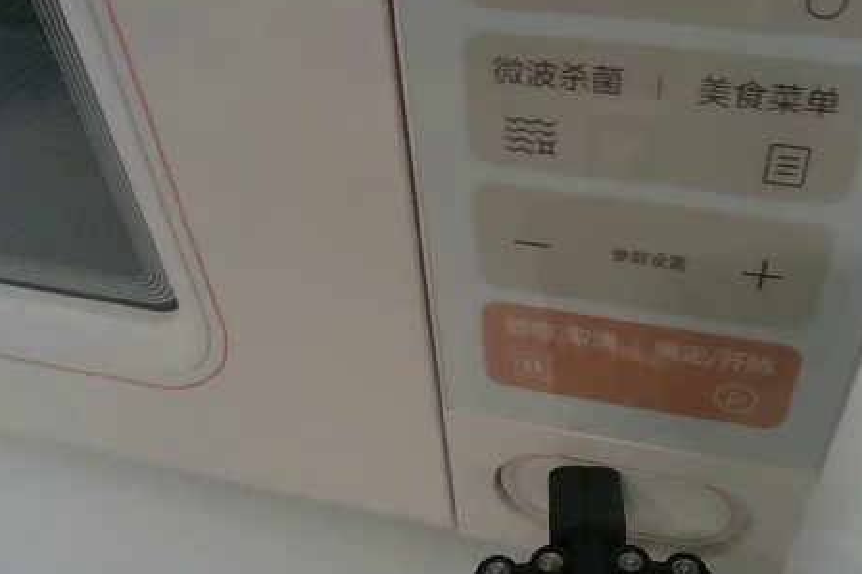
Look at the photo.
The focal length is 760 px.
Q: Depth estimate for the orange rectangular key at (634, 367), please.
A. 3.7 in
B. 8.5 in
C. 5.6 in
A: C
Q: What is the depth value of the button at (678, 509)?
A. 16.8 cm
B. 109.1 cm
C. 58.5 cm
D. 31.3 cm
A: A
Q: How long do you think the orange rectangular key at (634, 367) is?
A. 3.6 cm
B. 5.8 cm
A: B
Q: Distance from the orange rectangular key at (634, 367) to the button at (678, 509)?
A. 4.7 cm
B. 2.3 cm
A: A
